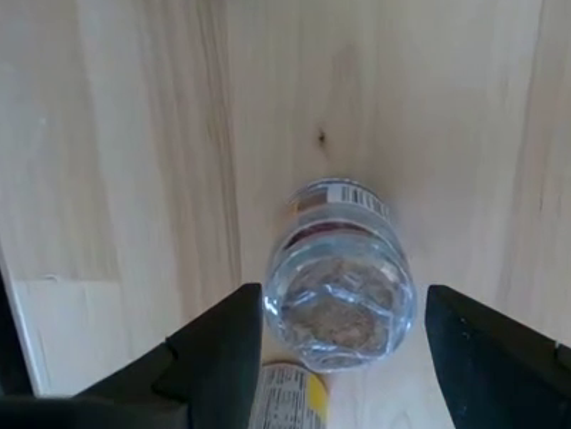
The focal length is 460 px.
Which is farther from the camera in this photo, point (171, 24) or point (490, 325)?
point (171, 24)

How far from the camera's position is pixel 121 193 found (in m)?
0.167

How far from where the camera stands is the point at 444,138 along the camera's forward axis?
15.0cm

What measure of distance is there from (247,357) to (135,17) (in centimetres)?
11.3

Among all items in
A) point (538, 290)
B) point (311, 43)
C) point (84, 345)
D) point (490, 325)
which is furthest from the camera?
point (84, 345)

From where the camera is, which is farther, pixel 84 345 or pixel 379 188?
pixel 84 345

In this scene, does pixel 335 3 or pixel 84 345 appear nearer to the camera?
pixel 335 3

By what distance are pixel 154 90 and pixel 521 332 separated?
0.128 metres

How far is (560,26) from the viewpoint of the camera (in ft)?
0.445

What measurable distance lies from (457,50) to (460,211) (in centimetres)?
5.3

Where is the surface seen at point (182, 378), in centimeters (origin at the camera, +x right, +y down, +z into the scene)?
(-1.4, 2.2, 6.3)

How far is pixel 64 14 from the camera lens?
0.149 m

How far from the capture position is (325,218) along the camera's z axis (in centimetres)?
13.0

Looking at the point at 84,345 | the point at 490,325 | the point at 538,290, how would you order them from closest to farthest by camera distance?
the point at 490,325 → the point at 538,290 → the point at 84,345

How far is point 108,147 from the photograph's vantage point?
0.161m

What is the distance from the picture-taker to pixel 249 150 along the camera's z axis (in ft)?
0.515

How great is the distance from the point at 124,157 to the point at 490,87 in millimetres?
123

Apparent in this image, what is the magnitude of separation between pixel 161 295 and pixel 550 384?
14.6cm

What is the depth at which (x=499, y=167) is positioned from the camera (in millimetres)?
151

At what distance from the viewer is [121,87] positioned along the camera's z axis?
0.154 metres

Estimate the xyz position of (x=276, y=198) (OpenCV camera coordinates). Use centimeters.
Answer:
(-0.3, -0.5, 16.2)

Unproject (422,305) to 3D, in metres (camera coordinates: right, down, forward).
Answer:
(0.051, 0.034, 0.170)

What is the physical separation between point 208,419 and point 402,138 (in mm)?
113
